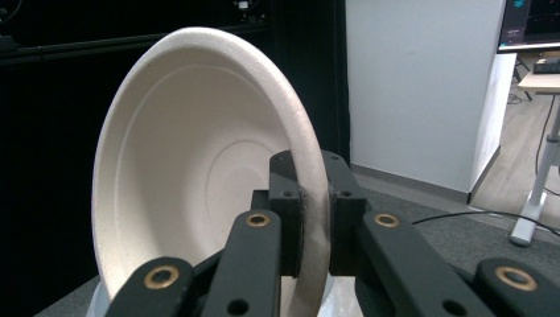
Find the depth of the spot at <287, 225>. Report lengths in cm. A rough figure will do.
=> Somewhere near 8 centimeters.
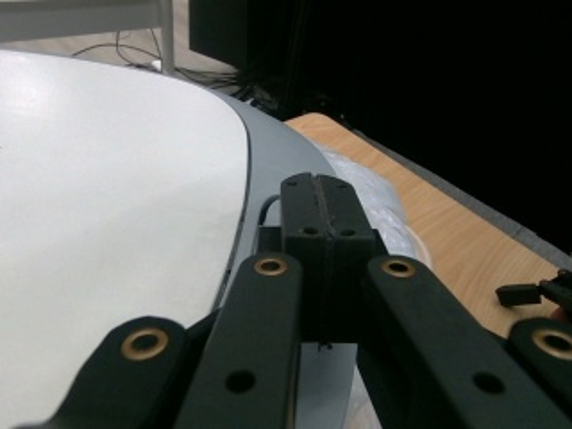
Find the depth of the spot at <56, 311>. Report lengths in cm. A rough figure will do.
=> Somewhere near 9 centimeters.
